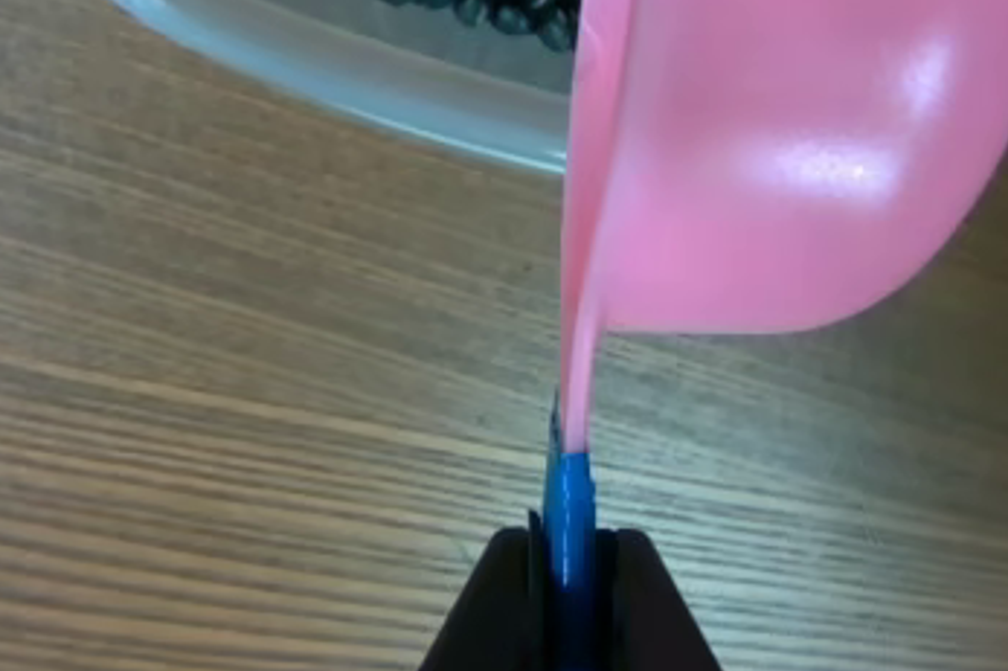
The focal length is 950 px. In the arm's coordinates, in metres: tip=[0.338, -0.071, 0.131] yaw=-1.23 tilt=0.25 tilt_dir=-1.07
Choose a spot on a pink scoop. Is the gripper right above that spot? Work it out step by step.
Pink scoop: pixel (817, 33)
Going straight down, the gripper lands at: (430, 156)
Offset right in the picture: about 0.024 m
Offset up in the picture: about 0.053 m
Picture right, in the arm's axes = (cos(yaw), sin(yaw)) = (cos(-1.23), sin(-1.23)) = (0.334, -0.942)
Picture up, in the arm's axes = (-sin(yaw), cos(yaw)) = (0.942, 0.334)
Move = offset right * picture right + offset up * picture up = 0.024 * (0.334, -0.942) + 0.053 * (0.942, 0.334) = (0.058, -0.005) m
Target = tip + move = (0.338, -0.071) + (0.058, -0.005) = (0.396, -0.076) m
Distance to move = sqrt(0.058^2 + (-0.005)^2) = 0.058 m
Lined up (within 0.02 m)? 0.058 >= 0.02, so no
